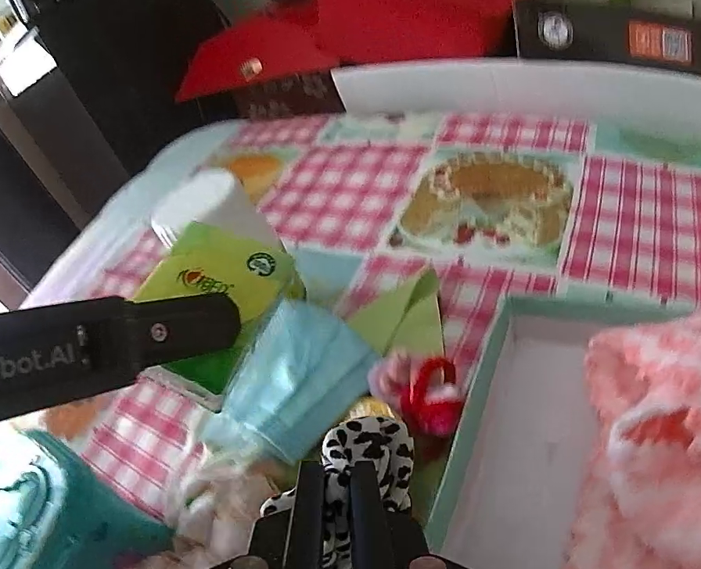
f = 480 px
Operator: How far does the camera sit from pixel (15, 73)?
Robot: Approximately 77.3 cm.
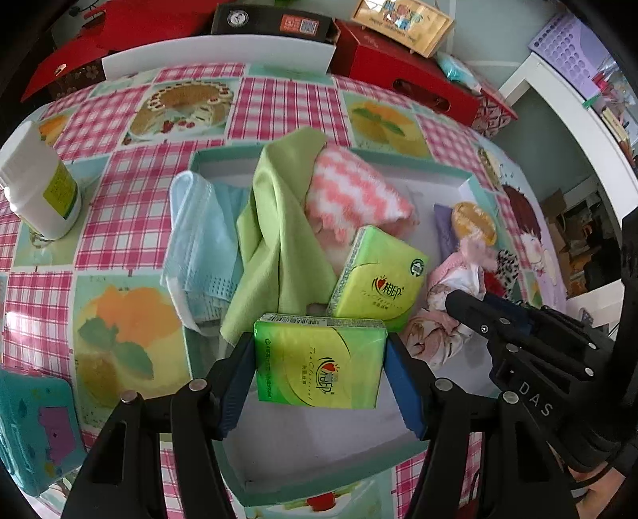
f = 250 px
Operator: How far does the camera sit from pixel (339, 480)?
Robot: Approximately 10.7 cm.
